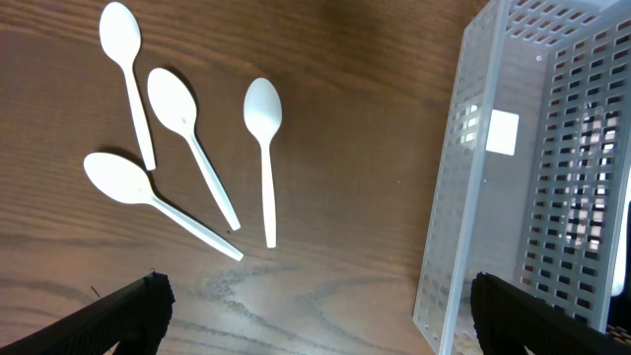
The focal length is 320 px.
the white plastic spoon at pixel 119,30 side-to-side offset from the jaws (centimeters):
left: 19.3
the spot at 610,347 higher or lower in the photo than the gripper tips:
lower
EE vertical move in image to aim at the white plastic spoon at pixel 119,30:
up
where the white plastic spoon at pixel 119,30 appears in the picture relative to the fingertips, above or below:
above
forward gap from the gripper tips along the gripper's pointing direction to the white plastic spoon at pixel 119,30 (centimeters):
26.9
